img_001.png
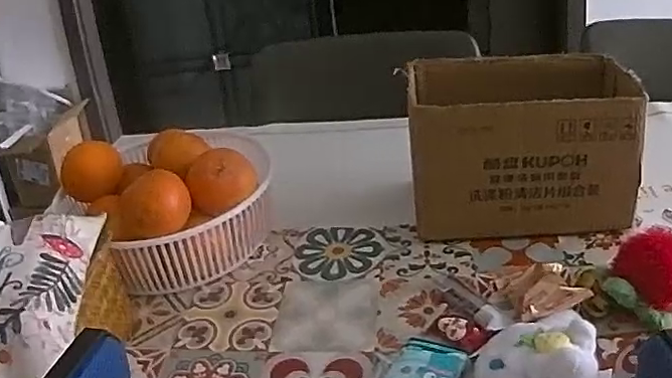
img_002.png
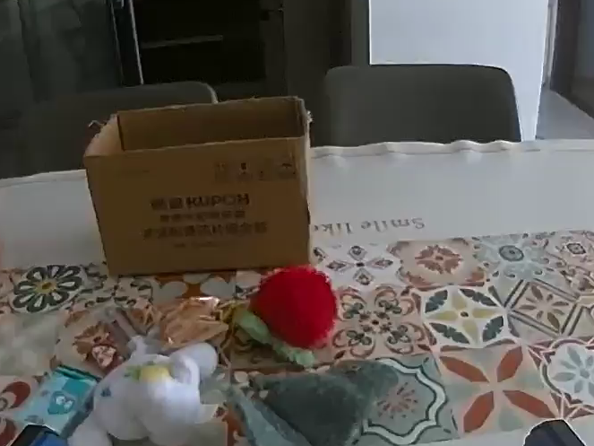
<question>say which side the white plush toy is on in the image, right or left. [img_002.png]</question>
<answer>left</answer>
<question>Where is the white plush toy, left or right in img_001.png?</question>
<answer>right</answer>
